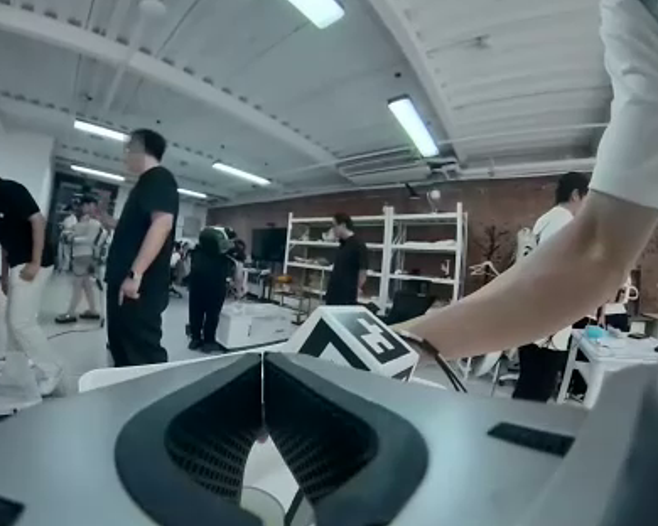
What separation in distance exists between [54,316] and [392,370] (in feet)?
12.678

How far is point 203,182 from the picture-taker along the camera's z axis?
4432 mm

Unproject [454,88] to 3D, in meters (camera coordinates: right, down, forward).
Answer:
(1.403, -1.736, 2.285)

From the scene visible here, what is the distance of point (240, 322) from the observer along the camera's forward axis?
2749mm

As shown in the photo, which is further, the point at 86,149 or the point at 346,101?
the point at 86,149

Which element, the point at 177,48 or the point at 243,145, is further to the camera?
the point at 243,145

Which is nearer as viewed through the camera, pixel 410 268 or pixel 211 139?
pixel 211 139

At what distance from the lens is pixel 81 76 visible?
1539 mm

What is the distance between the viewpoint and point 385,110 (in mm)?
2808

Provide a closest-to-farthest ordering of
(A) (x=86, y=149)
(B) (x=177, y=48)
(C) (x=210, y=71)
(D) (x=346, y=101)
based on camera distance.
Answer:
(B) (x=177, y=48) → (C) (x=210, y=71) → (D) (x=346, y=101) → (A) (x=86, y=149)

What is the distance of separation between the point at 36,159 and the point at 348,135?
213.55 inches

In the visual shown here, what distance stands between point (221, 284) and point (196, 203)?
3.064 metres

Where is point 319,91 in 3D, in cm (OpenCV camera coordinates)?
(-2.5, -186.5, 245.8)

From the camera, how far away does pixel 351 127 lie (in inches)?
128.19

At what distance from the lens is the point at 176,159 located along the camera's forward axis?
149.92 inches

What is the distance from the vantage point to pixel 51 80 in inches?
54.69

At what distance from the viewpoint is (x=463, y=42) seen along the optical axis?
165.8 centimetres

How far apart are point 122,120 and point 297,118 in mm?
2676

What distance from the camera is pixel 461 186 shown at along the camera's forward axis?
393.5cm

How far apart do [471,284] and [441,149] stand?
1948 mm

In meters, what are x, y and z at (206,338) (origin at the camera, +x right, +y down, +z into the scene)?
(-1.240, 0.824, 2.454)

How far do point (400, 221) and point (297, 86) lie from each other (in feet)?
8.552

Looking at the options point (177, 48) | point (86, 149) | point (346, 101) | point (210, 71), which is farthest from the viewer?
point (86, 149)
